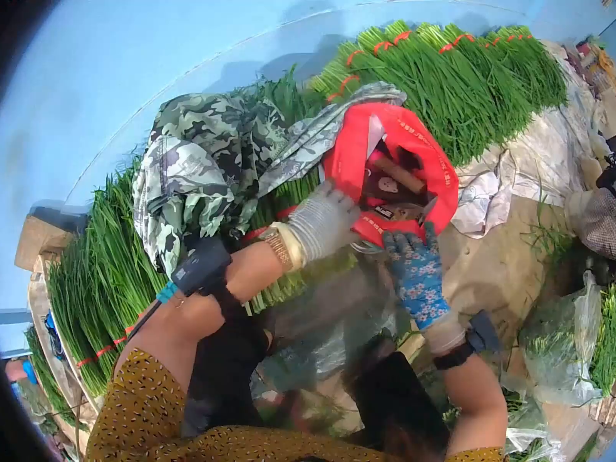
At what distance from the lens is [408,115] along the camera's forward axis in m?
0.384

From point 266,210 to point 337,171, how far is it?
0.472ft

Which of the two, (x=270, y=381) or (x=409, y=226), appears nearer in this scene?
(x=409, y=226)

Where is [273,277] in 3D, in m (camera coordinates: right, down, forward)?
(-0.046, 0.061, 0.304)

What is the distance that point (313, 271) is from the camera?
70.5cm

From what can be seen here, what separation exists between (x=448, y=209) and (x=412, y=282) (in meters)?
0.148

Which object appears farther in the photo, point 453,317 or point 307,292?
point 307,292

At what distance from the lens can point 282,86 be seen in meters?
0.509

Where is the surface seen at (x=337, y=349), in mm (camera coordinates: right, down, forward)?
(80, 361, 656)

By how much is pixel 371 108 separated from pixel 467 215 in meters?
0.524

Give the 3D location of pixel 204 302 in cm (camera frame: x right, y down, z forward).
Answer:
(-11.9, 8.0, 24.3)

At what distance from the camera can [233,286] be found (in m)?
0.267

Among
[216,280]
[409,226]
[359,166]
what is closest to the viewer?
[216,280]

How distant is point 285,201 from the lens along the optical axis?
0.432 m

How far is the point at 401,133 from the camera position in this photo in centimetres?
39.7

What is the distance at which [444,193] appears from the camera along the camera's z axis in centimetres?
36.8

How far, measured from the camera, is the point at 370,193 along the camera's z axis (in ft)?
1.572

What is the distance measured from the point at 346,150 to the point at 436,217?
0.200 meters

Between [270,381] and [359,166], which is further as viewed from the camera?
[270,381]

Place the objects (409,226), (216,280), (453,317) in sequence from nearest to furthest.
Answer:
(216,280) → (453,317) → (409,226)

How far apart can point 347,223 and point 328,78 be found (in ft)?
1.908

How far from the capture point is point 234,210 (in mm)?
393

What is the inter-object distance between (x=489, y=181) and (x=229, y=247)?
0.836 m
